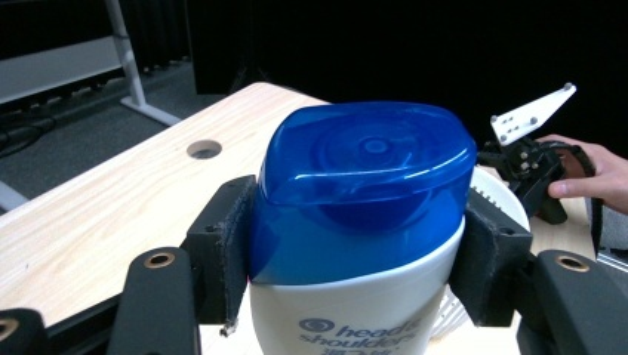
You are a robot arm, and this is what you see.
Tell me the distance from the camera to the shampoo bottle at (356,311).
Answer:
Roughly 7.5 cm
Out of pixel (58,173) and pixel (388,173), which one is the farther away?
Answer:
Pixel (58,173)
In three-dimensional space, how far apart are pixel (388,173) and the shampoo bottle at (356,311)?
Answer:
Roughly 3.4 cm
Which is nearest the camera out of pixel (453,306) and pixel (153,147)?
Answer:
Pixel (453,306)
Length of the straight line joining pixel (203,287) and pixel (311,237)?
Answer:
Roughly 2.7 cm
